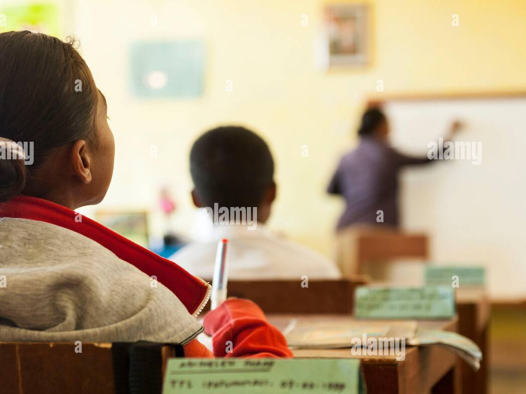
1. Camera-to-paper on desk @ x=264, y=391 range, in feet?
3.7 feet
